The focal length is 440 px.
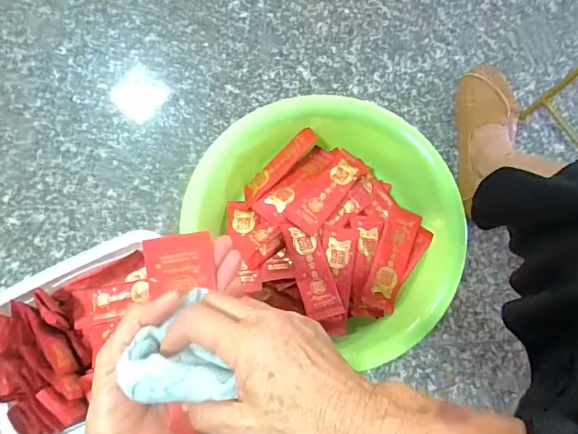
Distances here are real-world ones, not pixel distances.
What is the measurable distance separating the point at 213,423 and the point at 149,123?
0.519 metres

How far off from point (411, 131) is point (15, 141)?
1.896 ft

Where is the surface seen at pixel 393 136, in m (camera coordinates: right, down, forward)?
(0.135, -0.104, 0.568)

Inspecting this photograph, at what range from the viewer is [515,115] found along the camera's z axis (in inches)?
24.53

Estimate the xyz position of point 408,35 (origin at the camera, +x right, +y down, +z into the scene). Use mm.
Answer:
(185, -281, 678)

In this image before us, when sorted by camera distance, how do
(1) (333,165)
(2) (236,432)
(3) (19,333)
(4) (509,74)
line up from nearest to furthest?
(2) (236,432)
(3) (19,333)
(1) (333,165)
(4) (509,74)

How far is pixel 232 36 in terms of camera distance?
68.4 centimetres

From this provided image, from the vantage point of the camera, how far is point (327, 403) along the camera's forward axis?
228 millimetres

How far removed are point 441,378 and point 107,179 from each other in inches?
21.67

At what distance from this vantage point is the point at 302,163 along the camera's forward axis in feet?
2.014

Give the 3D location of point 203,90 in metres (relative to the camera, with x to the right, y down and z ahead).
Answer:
(-0.132, -0.194, 0.670)

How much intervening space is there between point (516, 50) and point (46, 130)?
72.4 cm

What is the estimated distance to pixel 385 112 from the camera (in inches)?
21.96

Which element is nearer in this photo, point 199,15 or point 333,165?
point 333,165

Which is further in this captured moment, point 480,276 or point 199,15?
point 199,15

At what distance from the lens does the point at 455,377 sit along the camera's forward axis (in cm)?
59.0

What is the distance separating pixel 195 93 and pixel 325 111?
0.712 feet

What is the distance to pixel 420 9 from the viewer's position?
0.684m

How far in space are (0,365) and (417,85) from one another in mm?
655

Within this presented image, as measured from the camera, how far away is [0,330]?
0.486 meters

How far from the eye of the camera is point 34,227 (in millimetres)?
632

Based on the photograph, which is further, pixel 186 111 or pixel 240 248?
pixel 186 111

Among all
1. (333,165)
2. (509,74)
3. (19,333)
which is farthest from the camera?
(509,74)
